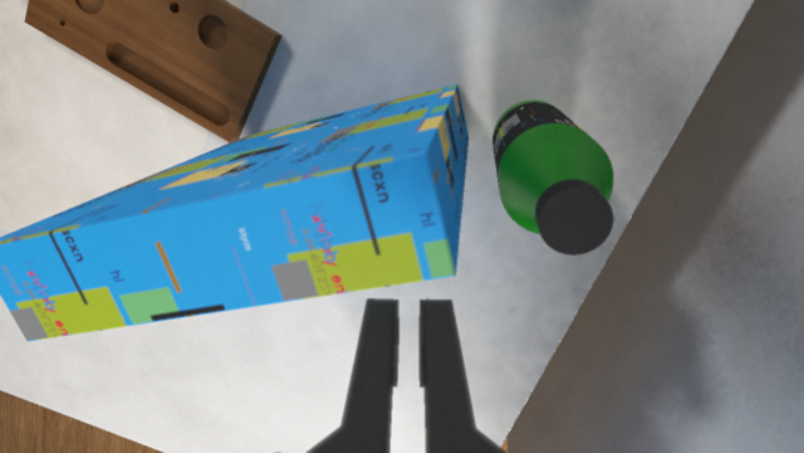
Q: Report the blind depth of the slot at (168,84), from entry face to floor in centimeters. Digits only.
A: 0.8
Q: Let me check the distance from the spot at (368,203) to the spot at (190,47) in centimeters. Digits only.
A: 29.9
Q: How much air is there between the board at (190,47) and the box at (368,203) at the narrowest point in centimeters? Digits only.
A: 0.7
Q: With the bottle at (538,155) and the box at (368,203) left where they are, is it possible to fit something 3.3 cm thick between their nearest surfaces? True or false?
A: False
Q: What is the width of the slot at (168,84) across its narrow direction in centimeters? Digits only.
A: 1.9
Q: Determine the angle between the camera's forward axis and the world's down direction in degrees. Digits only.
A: 23
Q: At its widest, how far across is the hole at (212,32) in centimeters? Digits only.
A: 2.4
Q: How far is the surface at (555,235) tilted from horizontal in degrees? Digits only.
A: 0
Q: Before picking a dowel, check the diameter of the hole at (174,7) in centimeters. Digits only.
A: 0.8
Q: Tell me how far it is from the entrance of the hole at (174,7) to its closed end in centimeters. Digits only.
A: 0.6
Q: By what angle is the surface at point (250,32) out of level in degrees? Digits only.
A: 0
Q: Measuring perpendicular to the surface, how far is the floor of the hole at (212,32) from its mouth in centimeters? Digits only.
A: 0.7
